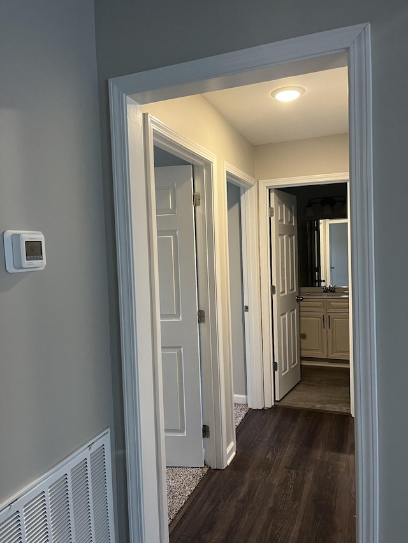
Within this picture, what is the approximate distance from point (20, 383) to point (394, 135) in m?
1.32

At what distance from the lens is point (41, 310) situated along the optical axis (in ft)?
4.30

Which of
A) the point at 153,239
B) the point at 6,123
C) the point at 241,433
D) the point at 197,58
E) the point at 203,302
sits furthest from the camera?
the point at 241,433

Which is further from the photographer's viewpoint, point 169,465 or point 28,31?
point 169,465

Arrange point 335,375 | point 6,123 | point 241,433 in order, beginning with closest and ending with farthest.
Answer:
point 6,123 → point 241,433 → point 335,375

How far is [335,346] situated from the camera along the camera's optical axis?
5.08 m

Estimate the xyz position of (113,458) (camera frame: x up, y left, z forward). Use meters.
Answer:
(-0.74, 0.36, 1.67)

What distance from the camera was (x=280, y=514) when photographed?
2375 millimetres

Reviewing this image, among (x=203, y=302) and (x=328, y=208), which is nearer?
(x=203, y=302)

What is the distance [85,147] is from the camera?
1539 mm

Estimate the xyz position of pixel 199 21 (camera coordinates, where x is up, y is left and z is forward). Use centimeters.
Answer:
(87, 2, 145)

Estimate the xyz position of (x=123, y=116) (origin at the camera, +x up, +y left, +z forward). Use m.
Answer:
(0.58, 0.30, 1.57)

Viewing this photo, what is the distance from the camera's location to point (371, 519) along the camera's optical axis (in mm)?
1312

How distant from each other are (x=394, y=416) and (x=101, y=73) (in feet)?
5.18

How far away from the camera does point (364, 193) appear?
1.28 meters

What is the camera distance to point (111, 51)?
5.19 feet

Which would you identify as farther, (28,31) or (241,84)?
(241,84)

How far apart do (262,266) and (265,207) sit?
553 mm

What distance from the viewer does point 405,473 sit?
127 cm

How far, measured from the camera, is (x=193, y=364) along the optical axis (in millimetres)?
2803

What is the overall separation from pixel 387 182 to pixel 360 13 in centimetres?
52

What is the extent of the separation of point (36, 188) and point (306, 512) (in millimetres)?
2256

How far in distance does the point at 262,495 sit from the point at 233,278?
1939 mm
